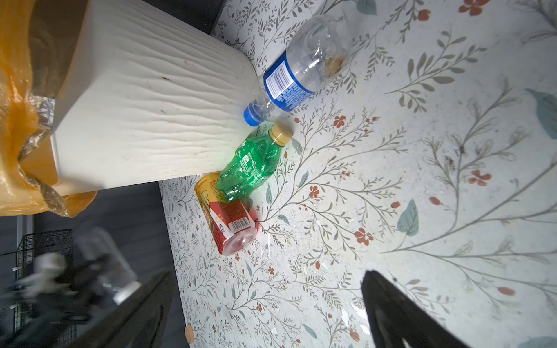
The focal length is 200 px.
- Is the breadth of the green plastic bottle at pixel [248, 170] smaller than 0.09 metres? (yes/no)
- yes
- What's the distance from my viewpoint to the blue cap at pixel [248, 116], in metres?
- 0.291 metres.
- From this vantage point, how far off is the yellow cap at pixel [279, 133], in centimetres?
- That's 26.7 centimetres.
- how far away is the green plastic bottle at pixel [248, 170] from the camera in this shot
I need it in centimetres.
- Somewhere near 30.0 centimetres.
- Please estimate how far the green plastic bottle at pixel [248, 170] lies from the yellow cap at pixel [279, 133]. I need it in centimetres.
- Close to 7.4 centimetres.
